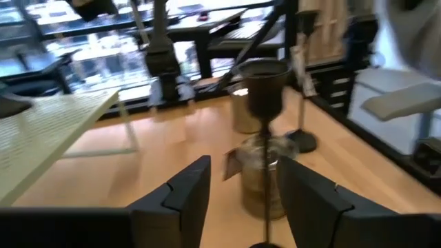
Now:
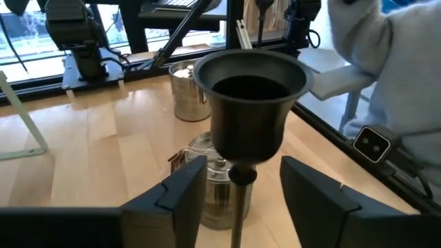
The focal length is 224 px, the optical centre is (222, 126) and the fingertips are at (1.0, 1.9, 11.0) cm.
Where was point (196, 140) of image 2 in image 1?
[247, 141]
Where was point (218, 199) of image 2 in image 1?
[262, 187]
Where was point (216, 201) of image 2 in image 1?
[260, 189]
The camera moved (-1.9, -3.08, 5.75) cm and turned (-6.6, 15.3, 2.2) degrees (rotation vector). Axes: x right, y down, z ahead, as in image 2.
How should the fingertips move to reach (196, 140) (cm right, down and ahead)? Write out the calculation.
Same point in image 1: (247, 141)
Lens distortion: small
Corrected for the turn = (247, 141) rotated by (6.6, -15.3, -2.2) degrees = (187, 115)
Disparity in y = 115 - 140 = -25 px
Pixels from centre = 115 - 126 = -11 px
Depth = (focal length × move down - pixels from centre × move ahead) / disparity = (224 × (-3.08) - (-11) × 5.75) / (-25) = (-689.92 - (-63.25)) / (-25) = -626.67 / (-25) = 25.1 cm
Right of the camera = (x - centre x) × depth / focal length = (196 - 222) × 25.1 / 224 = -2.9 cm
Down from the camera = (y - centre y) × depth / focal length = (140 - 126) × 25.1 / 224 = 1.6 cm
From the fingertips = (right, down, depth) - fingertips = (-2.9, 1.6, 25.1) - (1.0, 1.9, 11.0) = (-3.9, -0.3, 14.1) cm
Between the fingers? no
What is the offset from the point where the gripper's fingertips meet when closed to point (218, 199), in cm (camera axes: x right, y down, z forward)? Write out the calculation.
Same point in image 1: (262, 187)
Lens distortion: small
Corrected for the turn = (262, 187) rotated by (6.6, -15.3, -2.2) degrees = (203, 159)
Disparity in y = 159 - 199 = -40 px
Pixels from centre = 159 - 126 = 33 px
Depth = (focal length × move down - pixels from centre × move ahead) / disparity = (224 × (-3.08) - 33 × 5.75) / (-40) = (-689.92 - 189.75) / (-40) = -879.67 / (-40) = 22.0 cm
Right of the camera = (x - centre x) × depth / focal length = (218 - 222) × 22.0 / 224 = -0.4 cm
Down from the camera = (y - centre y) × depth / focal length = (199 - 126) × 22.0 / 224 = 7.2 cm
From the fingertips = (right, down, depth) - fingertips = (-0.4, 7.2, 22.0) - (1.0, 1.9, 11.0) = (-1.4, 5.3, 11.0) cm
Between the fingers? no
